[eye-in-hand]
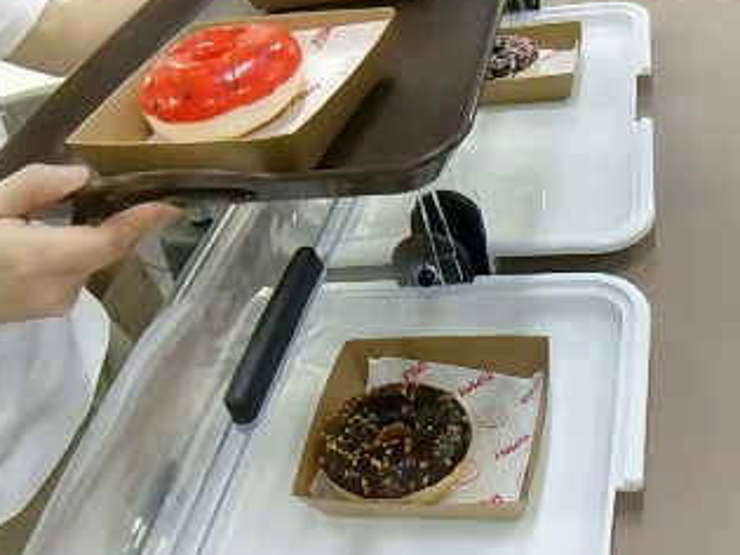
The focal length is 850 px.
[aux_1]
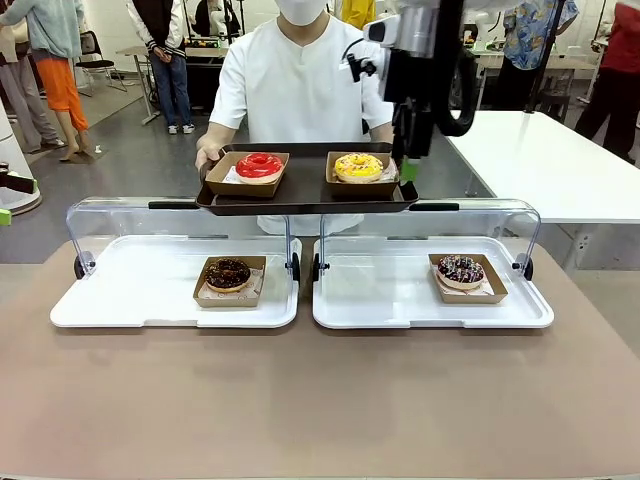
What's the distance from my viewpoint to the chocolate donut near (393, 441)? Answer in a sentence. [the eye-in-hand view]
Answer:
I'd estimate 51 cm.
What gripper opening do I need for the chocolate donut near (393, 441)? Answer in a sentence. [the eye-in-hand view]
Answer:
That'd be about 9 cm.
